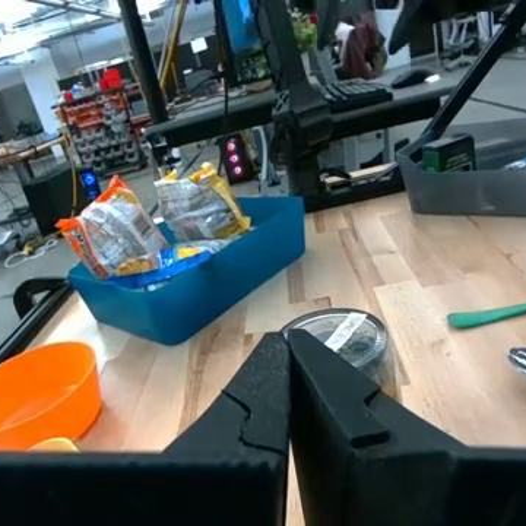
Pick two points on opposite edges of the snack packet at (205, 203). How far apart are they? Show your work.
Actual size ≈ 9.2 cm
Edges: (169, 226), (229, 188)
Size in the image = √((229 - 169)² + (226 - 188)²) = 71 px
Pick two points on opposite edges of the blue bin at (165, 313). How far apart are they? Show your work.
Actual size ≈ 26.9 cm
Edges: (95, 317), (302, 234)
Size in the image = √((302 - 95)² + (317 - 234)²) = 223 px
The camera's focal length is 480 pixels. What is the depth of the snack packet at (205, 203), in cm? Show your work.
Distance from the camera = focal length × actual size / size in the image = 480 × 9.2 / 71 = 62.2 cm
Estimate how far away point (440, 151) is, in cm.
59.7
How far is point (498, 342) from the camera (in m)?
0.353
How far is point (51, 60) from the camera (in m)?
4.583
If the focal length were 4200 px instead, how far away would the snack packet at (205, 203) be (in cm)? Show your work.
Distance from the camera = focal length × actual size / size in the image = 4200 × 9.2 / 71 = 544.2 cm
